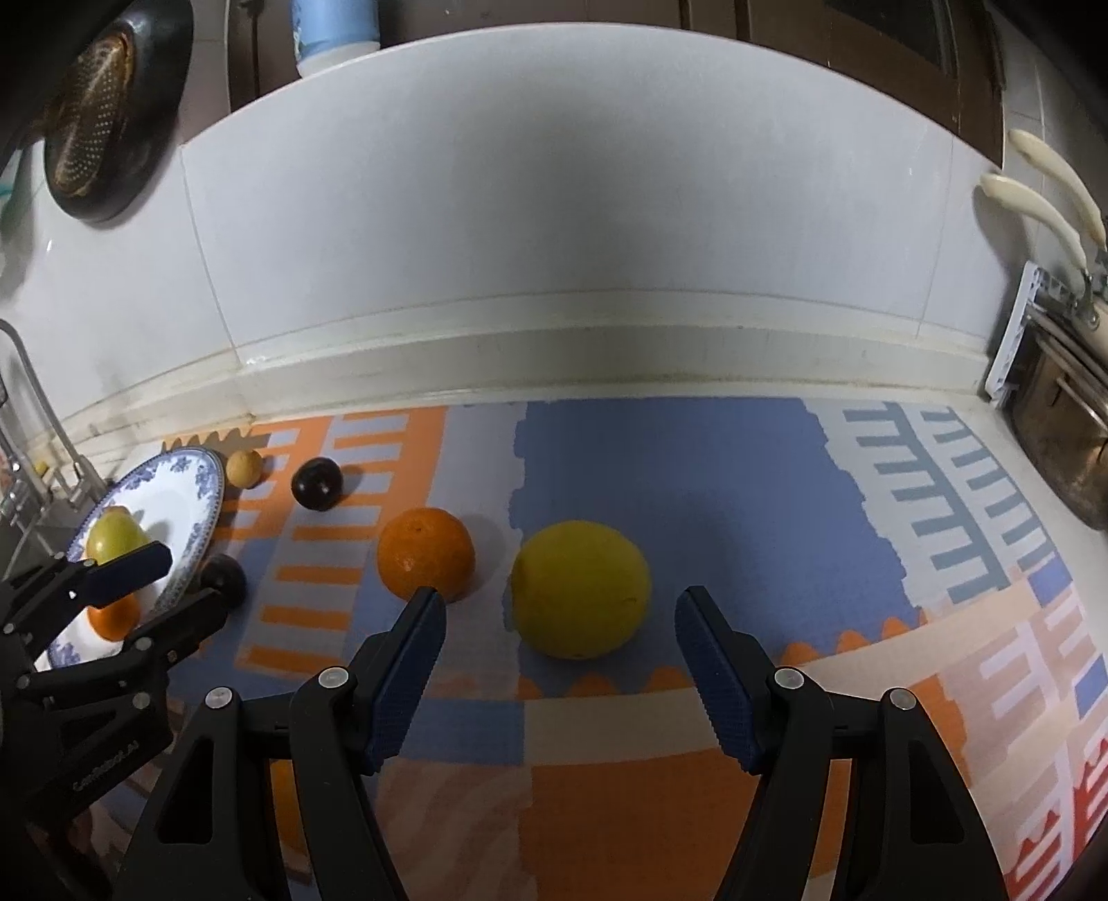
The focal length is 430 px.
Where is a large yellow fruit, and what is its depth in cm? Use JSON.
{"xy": [579, 576], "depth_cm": 12.9}
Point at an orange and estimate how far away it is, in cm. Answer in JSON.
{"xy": [424, 545], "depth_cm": 15.2}
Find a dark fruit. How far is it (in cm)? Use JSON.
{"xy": [317, 483], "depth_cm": 19.9}
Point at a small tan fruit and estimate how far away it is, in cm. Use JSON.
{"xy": [244, 467], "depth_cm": 21.6}
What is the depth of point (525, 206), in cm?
21.8
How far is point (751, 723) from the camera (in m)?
0.064
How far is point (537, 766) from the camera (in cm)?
11.9
